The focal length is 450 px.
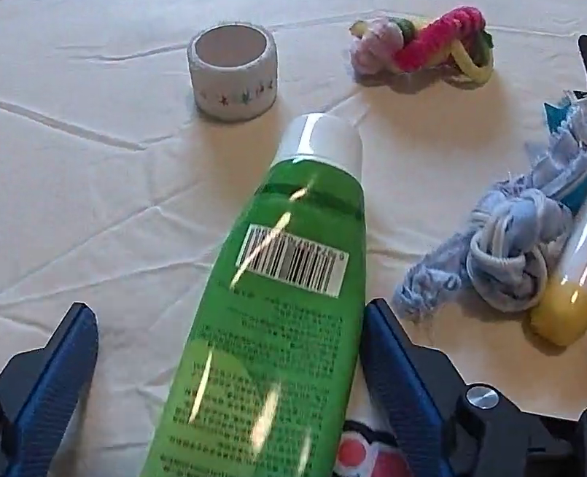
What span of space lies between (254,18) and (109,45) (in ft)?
0.243

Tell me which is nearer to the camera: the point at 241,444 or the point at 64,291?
the point at 241,444

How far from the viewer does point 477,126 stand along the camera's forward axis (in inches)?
6.77

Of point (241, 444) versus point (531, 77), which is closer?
point (241, 444)

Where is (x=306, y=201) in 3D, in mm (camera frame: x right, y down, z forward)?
(4, -10, 120)

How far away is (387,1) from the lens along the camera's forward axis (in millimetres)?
225

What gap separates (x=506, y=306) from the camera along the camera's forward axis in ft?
0.396

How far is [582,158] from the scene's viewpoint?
127 mm

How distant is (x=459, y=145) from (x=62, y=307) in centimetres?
15.1

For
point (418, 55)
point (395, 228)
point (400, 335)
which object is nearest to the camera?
point (400, 335)

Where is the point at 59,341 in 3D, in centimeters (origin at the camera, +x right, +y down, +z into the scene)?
(-5.4, 2.6, 9.4)

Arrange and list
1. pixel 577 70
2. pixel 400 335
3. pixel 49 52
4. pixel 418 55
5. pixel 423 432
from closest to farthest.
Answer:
pixel 423 432, pixel 400 335, pixel 418 55, pixel 49 52, pixel 577 70

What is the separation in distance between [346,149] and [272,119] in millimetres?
45

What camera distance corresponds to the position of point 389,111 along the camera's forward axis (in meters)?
0.172

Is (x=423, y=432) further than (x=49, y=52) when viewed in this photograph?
No

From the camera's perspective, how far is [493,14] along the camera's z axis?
0.233 metres

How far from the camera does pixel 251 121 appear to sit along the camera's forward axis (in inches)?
6.49

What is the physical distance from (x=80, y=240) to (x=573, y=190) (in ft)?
0.528

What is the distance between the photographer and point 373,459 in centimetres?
10.2

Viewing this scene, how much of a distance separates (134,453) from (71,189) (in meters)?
0.093

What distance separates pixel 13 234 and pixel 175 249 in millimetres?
58

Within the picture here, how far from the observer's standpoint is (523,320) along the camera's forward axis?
126 mm

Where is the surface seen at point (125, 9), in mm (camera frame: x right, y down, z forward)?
(-88, -123, 208)
